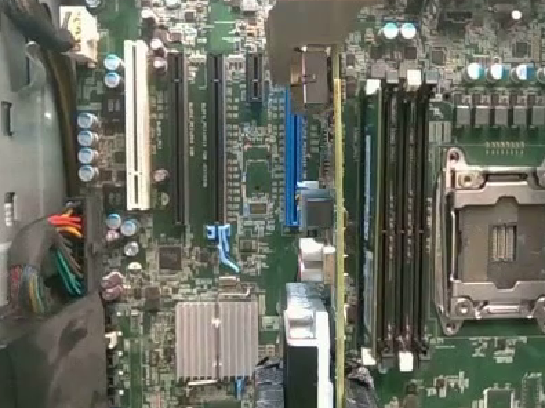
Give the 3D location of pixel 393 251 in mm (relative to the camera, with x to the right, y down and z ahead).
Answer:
(66, 26, 293)

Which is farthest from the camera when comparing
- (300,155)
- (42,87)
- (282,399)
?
(300,155)

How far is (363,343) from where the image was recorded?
29.0cm

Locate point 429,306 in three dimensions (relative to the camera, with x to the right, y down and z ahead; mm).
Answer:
(87, 57, 296)

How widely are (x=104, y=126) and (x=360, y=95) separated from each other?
13.7 cm

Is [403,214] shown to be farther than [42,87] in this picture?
Yes

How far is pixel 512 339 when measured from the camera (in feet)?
0.982

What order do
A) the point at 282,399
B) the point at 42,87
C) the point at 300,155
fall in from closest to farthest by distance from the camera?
the point at 282,399 < the point at 42,87 < the point at 300,155

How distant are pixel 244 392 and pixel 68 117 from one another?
0.176 metres

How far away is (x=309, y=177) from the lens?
0.291 meters

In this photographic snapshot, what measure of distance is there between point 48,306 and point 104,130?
0.102 meters

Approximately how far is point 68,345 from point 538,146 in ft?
0.844

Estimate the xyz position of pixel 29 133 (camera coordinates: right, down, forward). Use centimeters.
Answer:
(-11.2, -3.3, 25.3)

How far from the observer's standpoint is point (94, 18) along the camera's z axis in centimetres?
28.6

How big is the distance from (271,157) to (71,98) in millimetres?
108

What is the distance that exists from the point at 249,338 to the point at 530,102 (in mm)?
199

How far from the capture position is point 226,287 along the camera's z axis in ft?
0.970

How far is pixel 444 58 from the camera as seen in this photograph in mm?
291

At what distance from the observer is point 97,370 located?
260 millimetres

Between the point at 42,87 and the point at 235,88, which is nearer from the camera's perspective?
the point at 42,87

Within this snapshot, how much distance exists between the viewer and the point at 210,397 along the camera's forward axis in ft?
0.981

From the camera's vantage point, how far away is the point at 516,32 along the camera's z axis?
291mm
